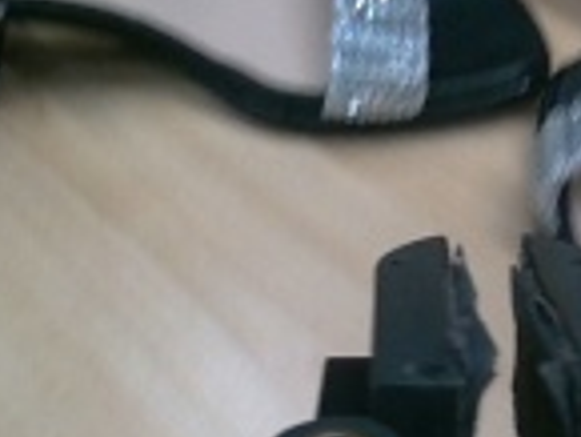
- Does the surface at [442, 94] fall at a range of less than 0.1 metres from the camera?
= Nope
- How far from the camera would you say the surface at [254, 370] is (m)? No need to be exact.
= 0.22
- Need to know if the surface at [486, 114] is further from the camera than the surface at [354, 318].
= Yep
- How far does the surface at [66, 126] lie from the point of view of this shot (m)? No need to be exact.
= 0.30
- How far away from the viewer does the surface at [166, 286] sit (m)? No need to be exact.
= 0.25
